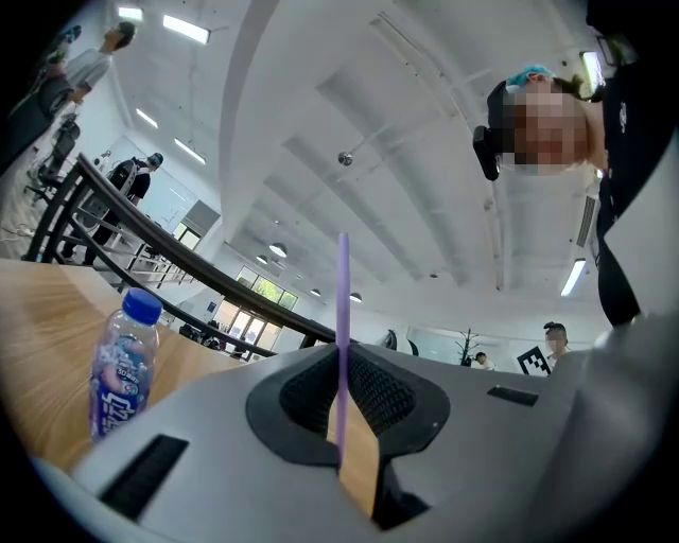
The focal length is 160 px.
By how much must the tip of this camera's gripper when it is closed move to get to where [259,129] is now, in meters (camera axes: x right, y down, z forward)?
(-1.113, -1.948, 1.515)

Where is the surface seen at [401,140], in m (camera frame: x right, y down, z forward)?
(0.911, -1.934, 1.939)

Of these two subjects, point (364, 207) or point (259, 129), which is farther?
point (364, 207)

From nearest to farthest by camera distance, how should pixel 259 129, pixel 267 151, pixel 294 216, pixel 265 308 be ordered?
pixel 265 308
pixel 259 129
pixel 267 151
pixel 294 216

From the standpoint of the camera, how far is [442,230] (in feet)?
10.301

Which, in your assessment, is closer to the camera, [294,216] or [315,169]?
[315,169]

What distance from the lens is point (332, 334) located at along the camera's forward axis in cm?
88.2

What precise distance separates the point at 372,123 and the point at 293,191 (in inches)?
108.50

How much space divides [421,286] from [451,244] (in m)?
2.457

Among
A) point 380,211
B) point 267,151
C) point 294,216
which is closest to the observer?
point 267,151

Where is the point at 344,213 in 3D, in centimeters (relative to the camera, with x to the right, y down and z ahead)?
(9.0, -145.1, 405.6)

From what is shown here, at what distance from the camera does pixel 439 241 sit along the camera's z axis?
11.041ft

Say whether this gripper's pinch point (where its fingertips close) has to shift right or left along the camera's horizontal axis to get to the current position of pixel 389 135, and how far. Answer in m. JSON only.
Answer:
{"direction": "right", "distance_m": 0.730}

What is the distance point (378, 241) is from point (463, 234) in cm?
221.7

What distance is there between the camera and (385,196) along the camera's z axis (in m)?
3.159

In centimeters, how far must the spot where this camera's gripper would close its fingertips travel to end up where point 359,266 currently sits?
608.4

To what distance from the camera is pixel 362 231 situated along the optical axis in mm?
4406

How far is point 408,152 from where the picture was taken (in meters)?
2.058

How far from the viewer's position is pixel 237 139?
1423 millimetres

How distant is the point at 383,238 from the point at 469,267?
2.509 metres

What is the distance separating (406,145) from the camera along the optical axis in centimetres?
198.1

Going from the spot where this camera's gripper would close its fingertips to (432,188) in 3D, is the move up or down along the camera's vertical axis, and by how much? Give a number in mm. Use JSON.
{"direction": "up", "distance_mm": 1479}

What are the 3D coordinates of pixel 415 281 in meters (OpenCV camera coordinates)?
(2.713, 0.458, 5.518)

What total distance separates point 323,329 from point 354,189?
3306mm

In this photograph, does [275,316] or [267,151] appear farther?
[267,151]

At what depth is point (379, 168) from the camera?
8.514 feet

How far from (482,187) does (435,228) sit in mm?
1397
